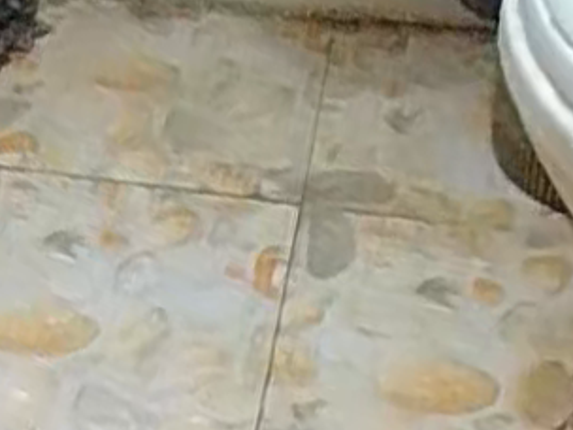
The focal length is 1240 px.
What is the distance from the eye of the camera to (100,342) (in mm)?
938

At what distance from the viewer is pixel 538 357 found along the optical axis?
943 mm

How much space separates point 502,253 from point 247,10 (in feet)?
1.21

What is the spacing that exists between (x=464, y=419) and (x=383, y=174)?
0.860ft

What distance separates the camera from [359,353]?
3.140ft

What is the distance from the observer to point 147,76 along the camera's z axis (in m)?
1.13

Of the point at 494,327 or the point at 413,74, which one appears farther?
the point at 413,74

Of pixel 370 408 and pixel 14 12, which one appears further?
pixel 14 12

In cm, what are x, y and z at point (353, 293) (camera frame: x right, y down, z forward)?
(5.3, 6.2, 100.1)

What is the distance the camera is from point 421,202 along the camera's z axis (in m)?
1.06

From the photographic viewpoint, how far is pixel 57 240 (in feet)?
3.31

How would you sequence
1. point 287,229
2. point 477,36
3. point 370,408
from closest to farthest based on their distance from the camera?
point 370,408
point 287,229
point 477,36

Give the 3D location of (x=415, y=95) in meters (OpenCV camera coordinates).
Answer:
(0.122, -0.113, 1.168)

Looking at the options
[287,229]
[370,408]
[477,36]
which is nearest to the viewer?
[370,408]

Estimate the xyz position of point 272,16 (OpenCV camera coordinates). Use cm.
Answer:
(-1.4, -19.5, 120.8)

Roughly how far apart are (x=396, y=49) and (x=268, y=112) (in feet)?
0.62

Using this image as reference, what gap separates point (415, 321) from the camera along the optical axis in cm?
97.7

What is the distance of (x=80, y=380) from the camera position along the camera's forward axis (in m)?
0.91

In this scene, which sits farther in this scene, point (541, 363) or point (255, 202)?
point (255, 202)

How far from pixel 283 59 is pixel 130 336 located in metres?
0.35

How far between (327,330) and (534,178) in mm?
270

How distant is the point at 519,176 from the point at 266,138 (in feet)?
0.74

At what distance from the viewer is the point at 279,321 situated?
0.96m
